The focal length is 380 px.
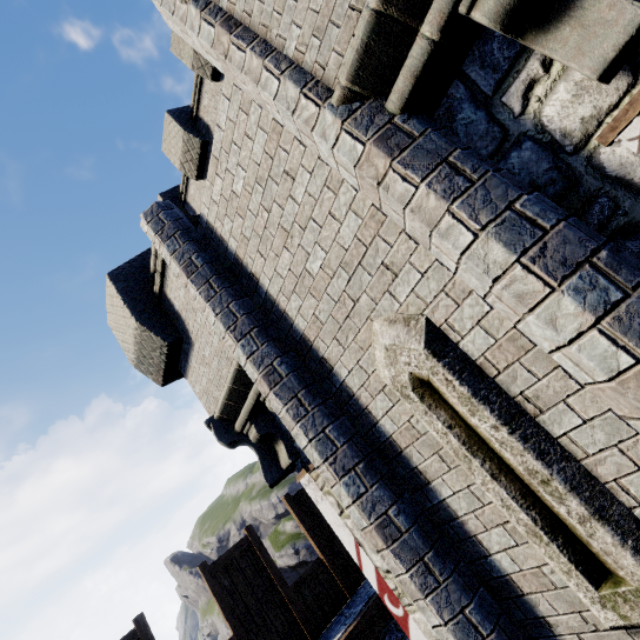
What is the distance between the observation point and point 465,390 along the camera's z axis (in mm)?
3090

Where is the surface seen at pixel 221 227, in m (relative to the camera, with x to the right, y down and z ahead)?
(-1.36, -1.28, 5.07)

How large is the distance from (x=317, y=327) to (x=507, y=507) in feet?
7.85

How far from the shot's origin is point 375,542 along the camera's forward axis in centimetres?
394

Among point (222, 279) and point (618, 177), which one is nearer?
point (618, 177)

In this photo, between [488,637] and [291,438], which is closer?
[488,637]

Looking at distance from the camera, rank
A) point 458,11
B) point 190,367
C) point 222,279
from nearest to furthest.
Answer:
point 458,11
point 222,279
point 190,367

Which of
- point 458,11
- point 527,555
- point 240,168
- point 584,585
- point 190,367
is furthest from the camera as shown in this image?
point 190,367

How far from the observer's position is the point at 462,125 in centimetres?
260

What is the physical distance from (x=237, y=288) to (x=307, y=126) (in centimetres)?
264

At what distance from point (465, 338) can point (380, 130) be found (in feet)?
5.65

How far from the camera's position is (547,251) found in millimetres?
2068

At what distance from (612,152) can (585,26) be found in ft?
2.20

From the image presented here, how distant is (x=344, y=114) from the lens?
2.57 metres

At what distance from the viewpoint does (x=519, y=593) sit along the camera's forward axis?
3581 millimetres

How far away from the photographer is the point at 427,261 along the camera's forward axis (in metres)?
3.09

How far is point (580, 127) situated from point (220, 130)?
146 inches

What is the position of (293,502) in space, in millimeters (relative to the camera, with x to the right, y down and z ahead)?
(-549, 3615, 7715)

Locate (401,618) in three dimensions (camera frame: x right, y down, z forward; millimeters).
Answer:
(929, 3428, 4613)

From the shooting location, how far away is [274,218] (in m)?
4.23

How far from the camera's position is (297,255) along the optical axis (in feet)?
13.7

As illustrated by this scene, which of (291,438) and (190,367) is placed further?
(190,367)

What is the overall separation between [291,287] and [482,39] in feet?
9.44
